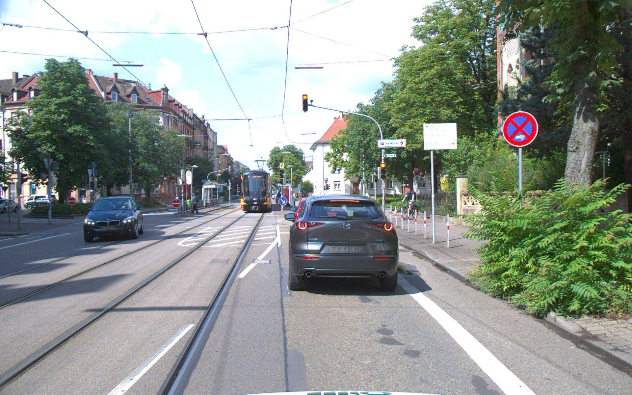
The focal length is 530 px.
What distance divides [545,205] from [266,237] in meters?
12.6

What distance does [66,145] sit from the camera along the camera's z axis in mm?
46642

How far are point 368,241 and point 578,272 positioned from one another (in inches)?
115

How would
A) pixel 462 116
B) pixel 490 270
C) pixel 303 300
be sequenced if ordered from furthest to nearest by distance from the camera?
pixel 462 116 > pixel 490 270 > pixel 303 300

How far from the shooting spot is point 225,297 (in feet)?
26.0

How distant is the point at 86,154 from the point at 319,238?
44.7m

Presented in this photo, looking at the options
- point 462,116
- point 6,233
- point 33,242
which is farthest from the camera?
point 462,116

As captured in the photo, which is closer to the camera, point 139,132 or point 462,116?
point 462,116

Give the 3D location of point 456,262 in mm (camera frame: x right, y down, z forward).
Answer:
(3201, 1532, 12545)

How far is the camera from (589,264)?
6.70 metres

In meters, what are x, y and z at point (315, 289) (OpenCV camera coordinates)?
(-0.09, 1.42, 8.32)

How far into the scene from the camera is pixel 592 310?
266 inches

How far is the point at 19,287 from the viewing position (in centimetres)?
932

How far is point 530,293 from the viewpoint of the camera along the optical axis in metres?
7.60

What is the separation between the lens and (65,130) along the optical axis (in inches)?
1800

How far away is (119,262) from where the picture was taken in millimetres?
12553

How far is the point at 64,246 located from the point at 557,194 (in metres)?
16.1

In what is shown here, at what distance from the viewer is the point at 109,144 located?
53.8 m

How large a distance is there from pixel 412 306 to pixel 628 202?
8798 millimetres

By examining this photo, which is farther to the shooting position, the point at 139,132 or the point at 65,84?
the point at 139,132

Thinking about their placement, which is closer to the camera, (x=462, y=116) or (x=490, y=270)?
(x=490, y=270)

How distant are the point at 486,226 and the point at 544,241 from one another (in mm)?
1662

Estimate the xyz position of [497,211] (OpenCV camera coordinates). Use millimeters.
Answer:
(3032, 284, 9138)
